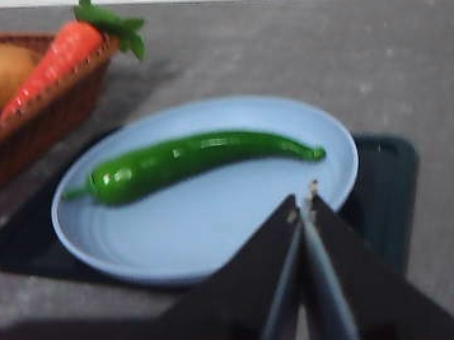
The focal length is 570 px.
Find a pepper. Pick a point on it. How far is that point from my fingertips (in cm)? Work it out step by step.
Where the fingertips would meet: pixel (307, 236), depth ≈ 12.3 cm
Pepper: pixel (121, 180), depth ≈ 38.4 cm
Forward = object depth - fingertip depth = 38.4 - 12.3 = 26.1 cm
Right of the fingertips ≈ -12.2 cm
Down from the fingertips ≈ 2.5 cm
Straight-line distance = √(forward² + right² + down²) = √(26.1² + (-12.2)² + 2.5²) = 28.9 cm
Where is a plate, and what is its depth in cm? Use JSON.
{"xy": [172, 237], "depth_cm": 36.4}
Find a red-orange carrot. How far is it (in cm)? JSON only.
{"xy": [76, 40], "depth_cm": 50.4}
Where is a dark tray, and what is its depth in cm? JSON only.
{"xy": [26, 247], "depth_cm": 37.4}
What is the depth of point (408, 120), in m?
0.470
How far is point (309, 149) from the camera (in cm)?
41.3
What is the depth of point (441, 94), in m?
0.500
